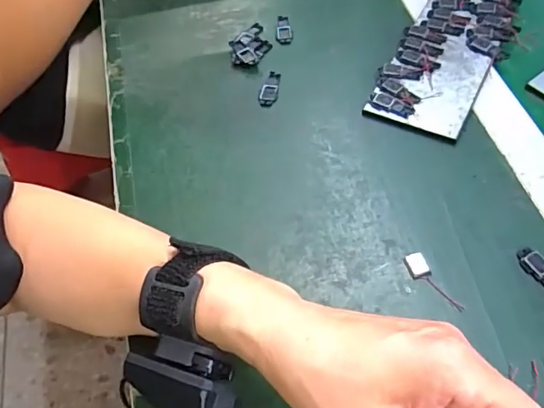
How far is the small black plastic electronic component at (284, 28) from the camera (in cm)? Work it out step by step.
Edge pixels: (284, 16), (284, 44)
Physical size: about 2.8 cm
Size in the image = 44 - 16 = 28 px
Focal length: about 490 px
Depth = focal length * physical size / size in the image = 490 * 2.8 / 28 = 49.0 cm
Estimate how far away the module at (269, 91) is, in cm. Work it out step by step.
Edge pixels: (273, 71), (263, 106)
Physical size: about 3.3 cm
Size in the image = sqrt((273 - 263)^2 + (106 - 71)^2) = 36 px
Depth = focal length * physical size / size in the image = 490 * 3.3 / 36 = 44.9 cm
